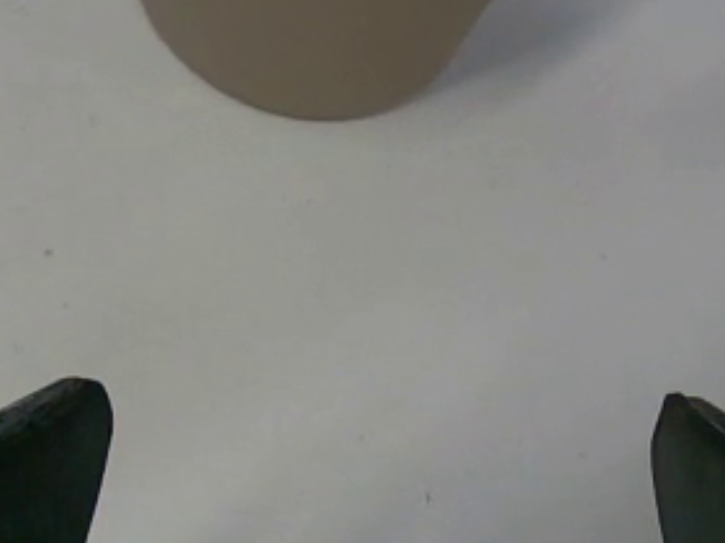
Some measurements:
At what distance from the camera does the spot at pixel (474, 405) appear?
Its depth is about 42.4 centimeters.
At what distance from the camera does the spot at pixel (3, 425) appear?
Its depth is about 12.4 centimeters.
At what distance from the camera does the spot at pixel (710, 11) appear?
Its depth is about 55.1 centimeters.
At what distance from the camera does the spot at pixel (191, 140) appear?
Its depth is about 43.6 centimeters.
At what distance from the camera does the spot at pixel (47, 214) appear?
Its depth is about 40.7 centimeters.
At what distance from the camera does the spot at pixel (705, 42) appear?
Its depth is about 54.1 centimeters.
